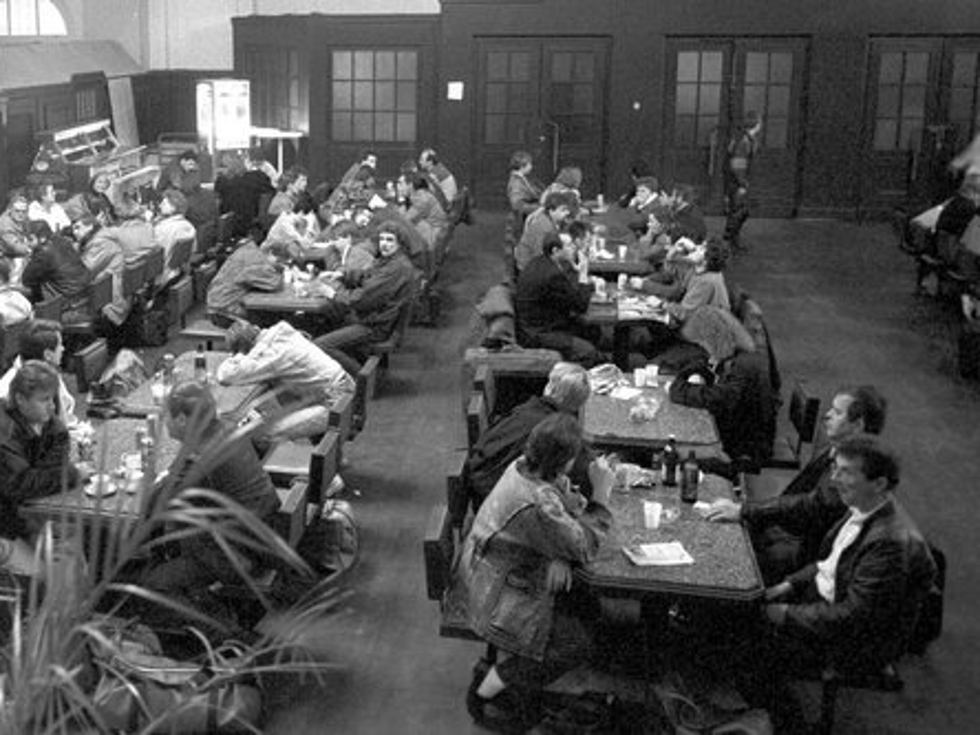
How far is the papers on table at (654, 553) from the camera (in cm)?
540.2
